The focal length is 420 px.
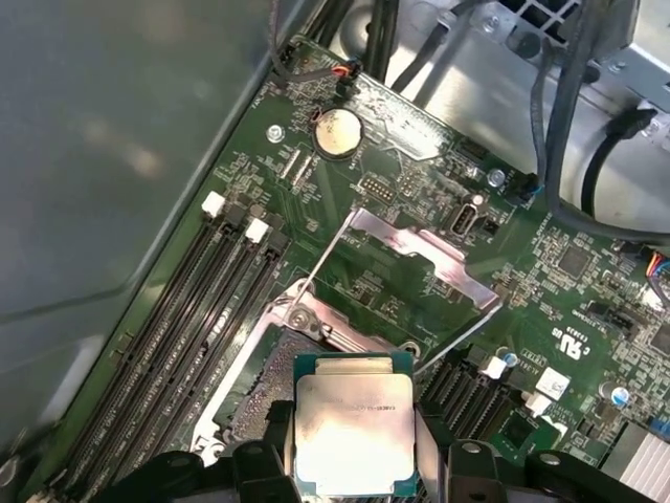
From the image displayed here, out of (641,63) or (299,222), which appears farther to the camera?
(299,222)

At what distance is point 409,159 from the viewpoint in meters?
0.186

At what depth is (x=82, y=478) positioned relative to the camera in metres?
0.183

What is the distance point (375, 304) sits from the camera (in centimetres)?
18.8

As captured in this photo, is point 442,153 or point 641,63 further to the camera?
point 442,153

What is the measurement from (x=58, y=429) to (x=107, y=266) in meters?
0.094

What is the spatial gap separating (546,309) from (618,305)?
0.034 m

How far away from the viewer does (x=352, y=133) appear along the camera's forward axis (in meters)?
0.179

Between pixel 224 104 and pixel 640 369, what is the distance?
22.1 cm

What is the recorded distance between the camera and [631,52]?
106 millimetres

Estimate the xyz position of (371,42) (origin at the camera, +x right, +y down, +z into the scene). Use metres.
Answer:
(0.018, -0.100, 0.193)

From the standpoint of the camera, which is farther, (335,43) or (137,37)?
(335,43)

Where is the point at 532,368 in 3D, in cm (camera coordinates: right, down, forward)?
(9.3, 5.2, 19.2)

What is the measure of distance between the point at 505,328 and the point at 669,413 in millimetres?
91

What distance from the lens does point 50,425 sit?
18.5 centimetres

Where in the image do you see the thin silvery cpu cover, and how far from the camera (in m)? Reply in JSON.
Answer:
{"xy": [419, 249], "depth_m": 0.141}

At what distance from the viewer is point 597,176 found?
0.625 feet

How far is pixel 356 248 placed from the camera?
0.187 meters
